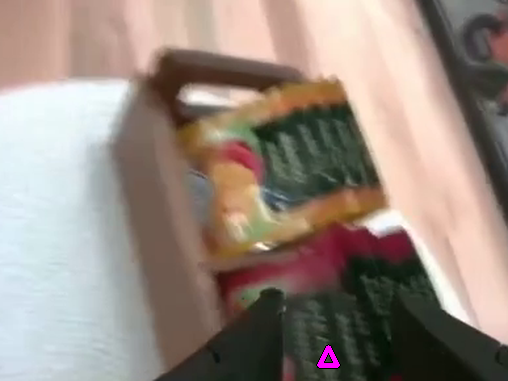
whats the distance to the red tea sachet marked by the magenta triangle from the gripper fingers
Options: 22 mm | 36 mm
36 mm
